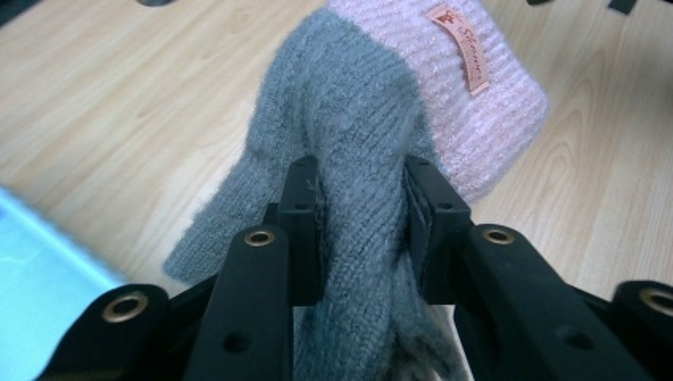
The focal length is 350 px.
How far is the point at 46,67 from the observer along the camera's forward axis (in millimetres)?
299

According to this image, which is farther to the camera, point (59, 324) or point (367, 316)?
point (59, 324)

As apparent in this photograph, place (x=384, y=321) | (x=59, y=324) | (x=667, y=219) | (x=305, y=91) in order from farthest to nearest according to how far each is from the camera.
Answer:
1. (x=667, y=219)
2. (x=59, y=324)
3. (x=305, y=91)
4. (x=384, y=321)

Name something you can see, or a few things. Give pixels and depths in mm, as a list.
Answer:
- pink ribbed cuff [476,96]: 139 mm

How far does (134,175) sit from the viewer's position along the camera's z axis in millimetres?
253

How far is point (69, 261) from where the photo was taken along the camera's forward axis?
0.220m

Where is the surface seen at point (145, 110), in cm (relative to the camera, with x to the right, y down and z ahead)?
(-15.6, -6.6, 28.0)

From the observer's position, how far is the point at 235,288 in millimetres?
61

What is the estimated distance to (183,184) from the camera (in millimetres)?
250

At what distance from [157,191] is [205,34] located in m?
0.162

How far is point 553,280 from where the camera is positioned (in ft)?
0.200

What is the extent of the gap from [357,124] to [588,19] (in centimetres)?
36.1

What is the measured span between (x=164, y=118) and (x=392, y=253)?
252mm

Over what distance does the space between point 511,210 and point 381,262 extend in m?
0.191

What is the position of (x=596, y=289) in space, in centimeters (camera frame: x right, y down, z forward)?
(16.7, 6.4, 22.0)

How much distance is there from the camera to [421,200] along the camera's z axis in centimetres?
8.6

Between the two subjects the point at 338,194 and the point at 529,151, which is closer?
the point at 338,194

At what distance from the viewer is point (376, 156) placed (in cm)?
9.7
